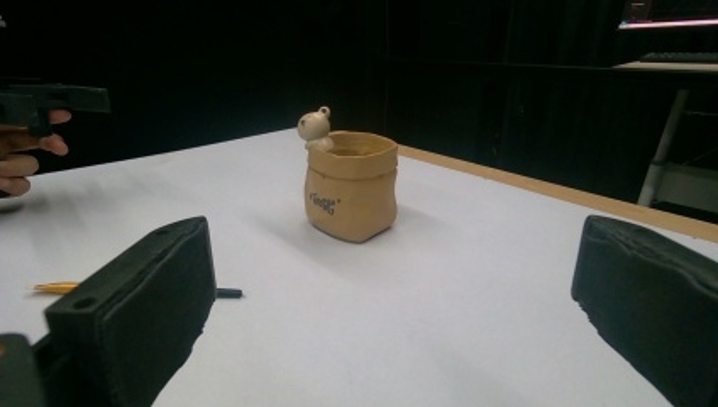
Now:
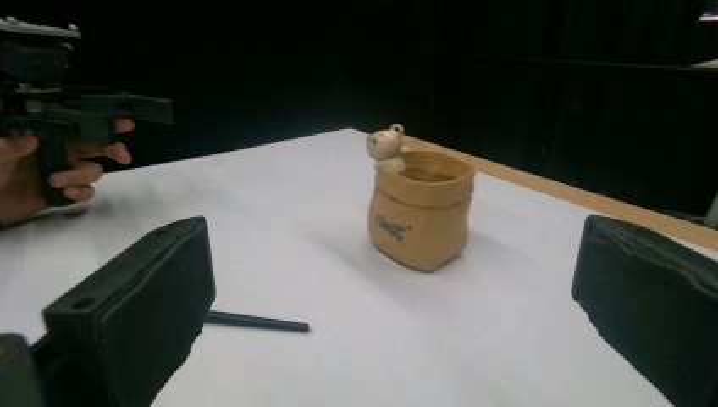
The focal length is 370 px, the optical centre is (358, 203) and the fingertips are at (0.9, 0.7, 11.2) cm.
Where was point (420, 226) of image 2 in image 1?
[348, 198]
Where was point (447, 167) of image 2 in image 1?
[375, 146]
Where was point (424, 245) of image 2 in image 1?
[353, 216]
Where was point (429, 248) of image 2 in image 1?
[358, 219]
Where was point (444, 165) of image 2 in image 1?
[373, 145]
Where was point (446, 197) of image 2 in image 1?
[370, 169]
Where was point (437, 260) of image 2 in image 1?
[368, 231]
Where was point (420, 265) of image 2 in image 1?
[352, 237]
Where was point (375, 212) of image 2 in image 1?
[309, 191]
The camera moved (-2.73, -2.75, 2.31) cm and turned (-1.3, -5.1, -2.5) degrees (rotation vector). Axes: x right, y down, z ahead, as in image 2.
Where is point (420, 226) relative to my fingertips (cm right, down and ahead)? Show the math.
Same point in image 1: (348, 198)
Lens distortion: small
With the camera's turn undone = (348, 198) rotated by (1.3, 5.1, 2.5) degrees = (381, 190)
Shift in x = 381 - 420 = -39 px
Pixels from centre = 381 - 358 = 23 px
Depth = (focal length * move right - pixels from centre * move ahead) / shift = (370 * (-2.73) - 23 * 2.31) / (-39) = (-1010.1 - 53.13) / (-39) = -1063.23 / (-39) = 27.3 cm
Right of the camera = (x - centre x) * depth / focal length = (420 - 358) * 27.3 / 370 = 4.6 cm
Down from the camera = (y - centre y) * depth / focal length = (226 - 203) * 27.3 / 370 = 1.7 cm
Offset = (right, down, depth) - fingertips = (4.6, 1.7, 27.3) - (0.9, 0.7, 11.2) = (3.7, 1.0, 16.1) cm
Between the fingers? no
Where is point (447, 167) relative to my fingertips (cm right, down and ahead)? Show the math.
Same point in image 1: (375, 146)
Lens distortion: small
With the camera's turn undone = (375, 146) rotated by (1.3, 5.1, 2.5) degrees = (411, 138)
Shift in x = 411 - 447 = -36 px
Pixels from centre = 411 - 358 = 53 px
Depth = (focal length * move right - pixels from centre * move ahead) / shift = (370 * (-2.73) - 53 * 2.31) / (-36) = (-1010.1 - 122.43) / (-36) = -1132.53 / (-36) = 31.5 cm
Right of the camera = (x - centre x) * depth / focal length = (447 - 358) * 31.5 / 370 = 7.6 cm
Down from the camera = (y - centre y) * depth / focal length = (167 - 203) * 31.5 / 370 = -3.1 cm
Offset = (right, down, depth) - fingertips = (7.6, -3.1, 31.5) - (0.9, 0.7, 11.2) = (6.7, -3.8, 20.3) cm
Between the fingers? no
